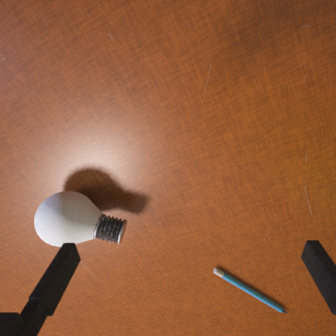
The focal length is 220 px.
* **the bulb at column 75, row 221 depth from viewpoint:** 20.8 centimetres
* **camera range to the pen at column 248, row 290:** 28.1 centimetres
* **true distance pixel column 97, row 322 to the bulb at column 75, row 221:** 25.9 centimetres
